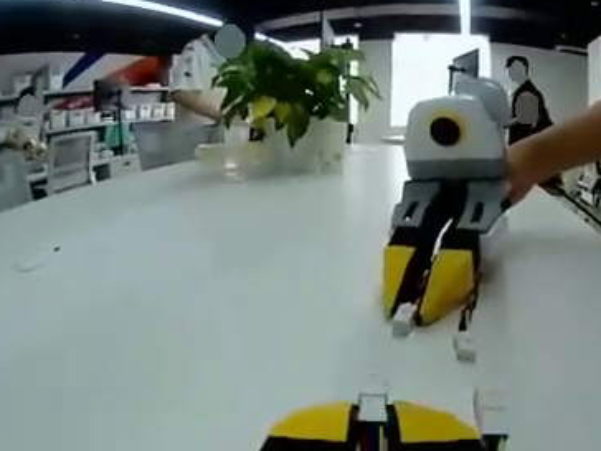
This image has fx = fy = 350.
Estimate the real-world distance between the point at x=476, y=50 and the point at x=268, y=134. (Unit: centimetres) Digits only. 258.6
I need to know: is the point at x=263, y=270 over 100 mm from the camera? yes
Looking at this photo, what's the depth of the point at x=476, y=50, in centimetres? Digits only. 239.9
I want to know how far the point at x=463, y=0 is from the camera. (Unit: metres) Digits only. 3.464
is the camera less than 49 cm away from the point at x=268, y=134 no
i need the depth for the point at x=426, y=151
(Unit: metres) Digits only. 0.241
